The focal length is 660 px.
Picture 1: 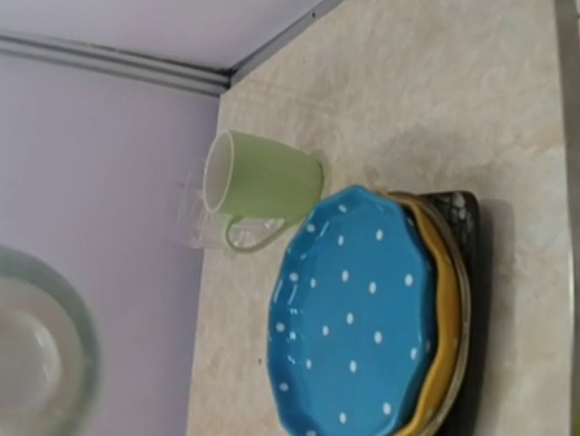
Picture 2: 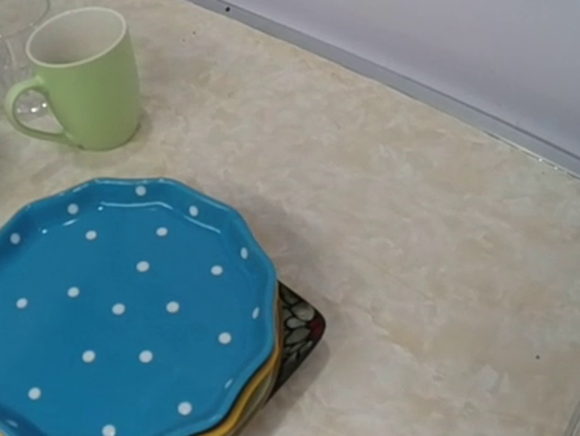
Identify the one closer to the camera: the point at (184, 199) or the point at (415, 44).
the point at (184, 199)
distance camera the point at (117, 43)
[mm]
488 mm
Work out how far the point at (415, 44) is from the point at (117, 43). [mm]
273 mm
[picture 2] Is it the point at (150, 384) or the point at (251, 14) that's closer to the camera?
the point at (150, 384)
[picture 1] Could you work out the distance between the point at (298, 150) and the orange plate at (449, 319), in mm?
315 mm
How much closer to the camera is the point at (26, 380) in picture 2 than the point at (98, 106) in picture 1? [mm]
618 mm
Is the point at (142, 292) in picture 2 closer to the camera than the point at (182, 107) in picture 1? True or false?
true
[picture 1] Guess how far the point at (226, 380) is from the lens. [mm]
816 mm
